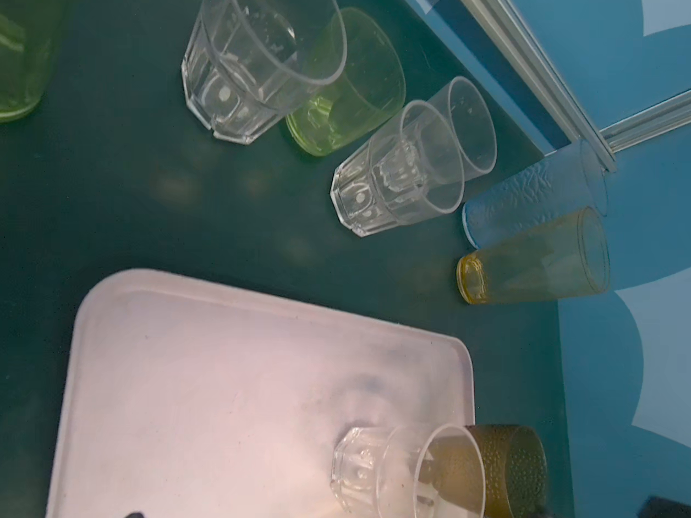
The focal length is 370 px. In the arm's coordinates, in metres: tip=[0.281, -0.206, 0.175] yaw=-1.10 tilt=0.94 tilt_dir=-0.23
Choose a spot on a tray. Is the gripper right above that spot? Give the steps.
Tray: pixel (219, 388)
Where the gripper would land: (151, 440)
Offset right in the image ≈ 0.039 m
Offset up in the image ≈ 0.027 m
Image right, in the arm's axes = (cos(yaw), sin(yaw)) = (cos(-1.10), sin(-1.10)) = (0.454, -0.891)
Image up, in the arm's axes = (-sin(yaw), cos(yaw)) = (0.891, 0.454)
Move = offset right · image right + offset up · image up = 0.039 · (0.454, -0.891) + 0.027 · (0.891, 0.454) = (0.042, -0.022) m
New position = tip + move = (0.281, -0.206) + (0.042, -0.022) = (0.323, -0.228) m
Distance to move = √(0.042² + (-0.022)²) = 0.047 m
Lined up (within 0.02 m)? 0.047 ≥ 0.02, so no
